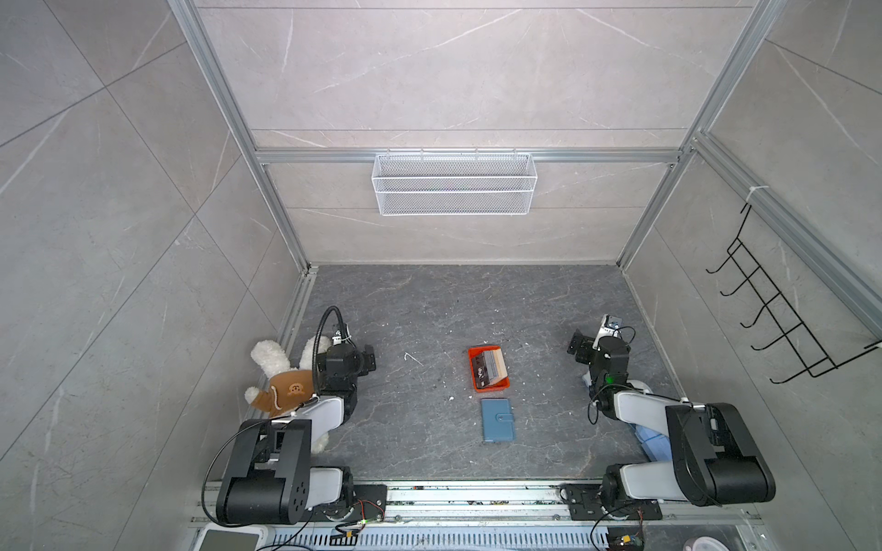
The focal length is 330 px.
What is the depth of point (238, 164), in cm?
89.6
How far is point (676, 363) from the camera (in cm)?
101.6
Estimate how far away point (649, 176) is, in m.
1.008
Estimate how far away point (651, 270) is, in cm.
113.6
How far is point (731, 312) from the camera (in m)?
0.814
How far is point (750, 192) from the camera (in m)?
0.717
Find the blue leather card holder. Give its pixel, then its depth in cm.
(499, 423), 85.5 cm
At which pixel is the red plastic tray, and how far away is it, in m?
(474, 352), 0.959 m
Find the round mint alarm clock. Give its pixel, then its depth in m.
(637, 383), 0.904 m
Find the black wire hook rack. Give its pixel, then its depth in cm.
(795, 333), 65.2 cm
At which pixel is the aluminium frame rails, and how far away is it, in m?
(672, 154), 0.948 m
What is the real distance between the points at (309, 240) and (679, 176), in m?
1.199
